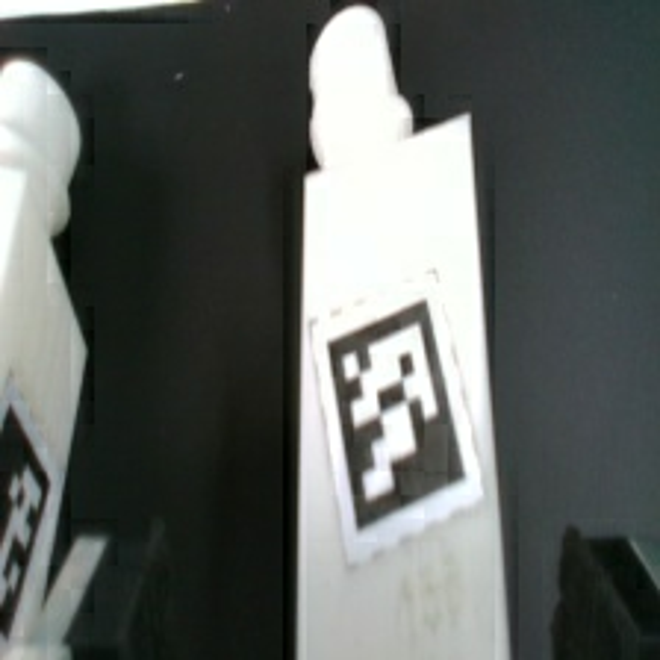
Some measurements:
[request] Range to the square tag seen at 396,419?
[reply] 82 millimeters
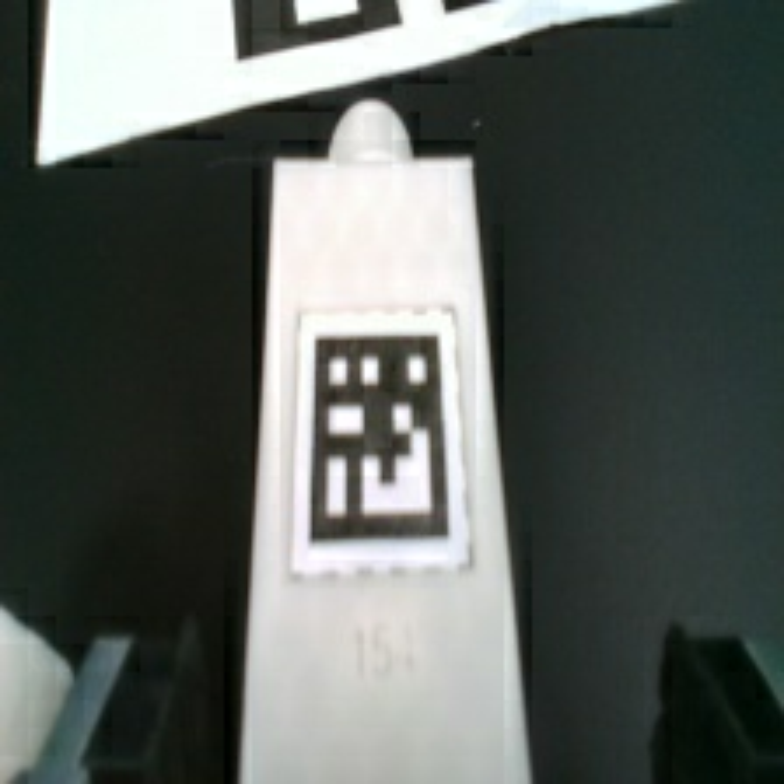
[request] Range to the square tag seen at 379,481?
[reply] 78 millimeters
